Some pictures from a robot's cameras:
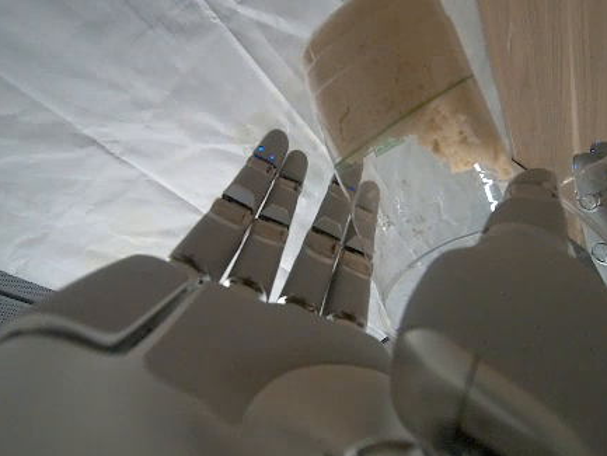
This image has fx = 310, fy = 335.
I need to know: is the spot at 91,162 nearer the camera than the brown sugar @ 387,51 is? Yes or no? No
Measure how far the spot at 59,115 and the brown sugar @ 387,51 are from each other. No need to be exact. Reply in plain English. The real-world distance between the spot at 59,115 and the brown sugar @ 387,51 is approximately 0.49 m.
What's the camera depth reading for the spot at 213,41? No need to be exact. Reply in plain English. From the lens, the spot at 213,41 is about 0.42 m away.
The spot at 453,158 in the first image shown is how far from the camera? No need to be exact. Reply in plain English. In camera coordinates, the spot at 453,158 in the first image shown has a depth of 0.10 m.
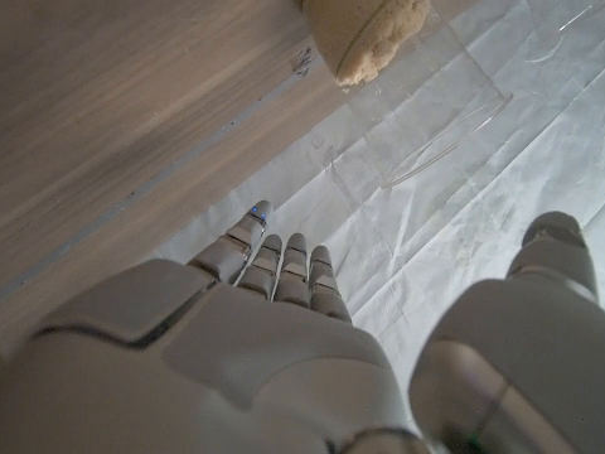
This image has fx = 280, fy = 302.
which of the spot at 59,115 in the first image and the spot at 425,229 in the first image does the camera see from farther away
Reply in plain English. From the camera's viewpoint, the farther of the spot at 59,115 in the first image and the spot at 425,229 in the first image is the spot at 59,115 in the first image.
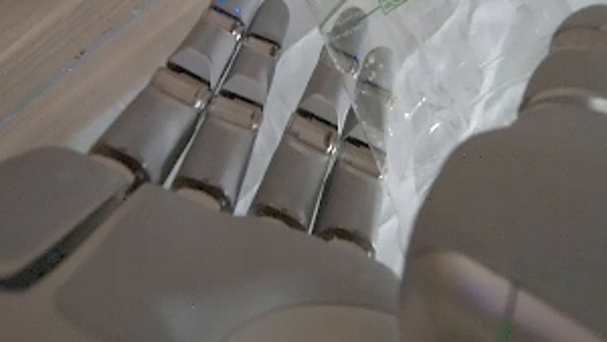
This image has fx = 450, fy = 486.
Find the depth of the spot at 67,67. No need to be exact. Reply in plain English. The image puts the spot at 67,67 at a depth of 0.31 m.
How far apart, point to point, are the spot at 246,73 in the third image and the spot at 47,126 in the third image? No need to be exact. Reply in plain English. The spot at 246,73 in the third image and the spot at 47,126 in the third image sit about 0.38 m from each other.
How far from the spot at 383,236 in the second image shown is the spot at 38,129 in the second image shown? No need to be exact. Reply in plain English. Going straight from the spot at 38,129 in the second image shown to the spot at 383,236 in the second image shown covers 0.52 m.
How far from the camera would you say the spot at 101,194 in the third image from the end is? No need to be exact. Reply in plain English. Looking through the camera, the spot at 101,194 in the third image from the end is about 0.51 m away.
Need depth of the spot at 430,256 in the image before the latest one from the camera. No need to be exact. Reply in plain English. The range from the camera to the spot at 430,256 in the image before the latest one is 0.58 m.
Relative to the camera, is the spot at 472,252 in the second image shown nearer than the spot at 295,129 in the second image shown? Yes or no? No
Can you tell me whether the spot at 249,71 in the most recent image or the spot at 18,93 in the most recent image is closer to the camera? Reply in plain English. Measured from the camera, the closer of the spot at 249,71 in the most recent image and the spot at 18,93 in the most recent image is the spot at 249,71 in the most recent image.
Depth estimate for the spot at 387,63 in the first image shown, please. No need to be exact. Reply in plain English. The spot at 387,63 in the first image shown appears at a camera distance of 0.10 m.
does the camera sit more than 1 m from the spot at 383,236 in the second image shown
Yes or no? No
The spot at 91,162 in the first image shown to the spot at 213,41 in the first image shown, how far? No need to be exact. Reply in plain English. The Euclidean distance from the spot at 91,162 in the first image shown to the spot at 213,41 in the first image shown measures 0.25 m.
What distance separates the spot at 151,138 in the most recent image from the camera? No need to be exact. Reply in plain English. Seen from the camera, the spot at 151,138 in the most recent image lies at a depth of 0.11 m.
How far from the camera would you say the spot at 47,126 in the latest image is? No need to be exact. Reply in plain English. The spot at 47,126 in the latest image sits 0.42 m from the camera.
